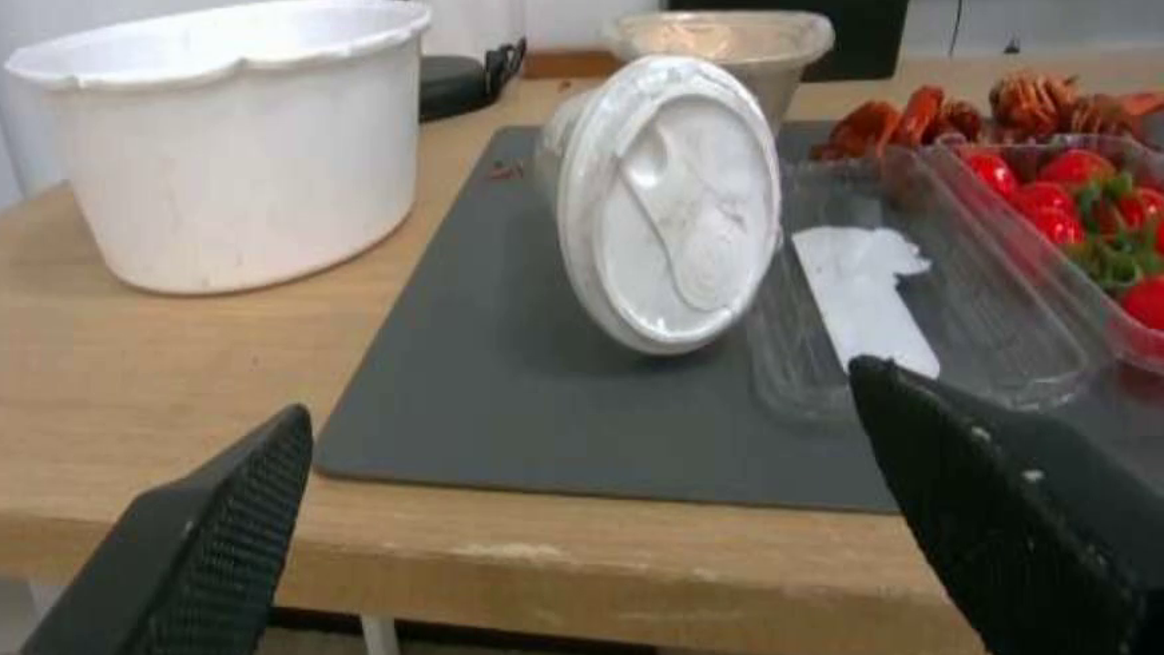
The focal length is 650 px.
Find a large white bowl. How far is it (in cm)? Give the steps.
Pixel: (239, 141)
Endpoints: (68, 172), (417, 122)
Size in pixels = sqrt((417 - 68)**2 + (172 - 122)**2) = 353 px
Physical size ~ 18.2 cm
Distance from the camera = focal length * physical size / size in pixels = 650 * 18.2 / 353 = 33.5 cm
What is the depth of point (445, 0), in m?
0.772
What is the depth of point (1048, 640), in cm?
7.3
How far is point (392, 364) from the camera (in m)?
0.278
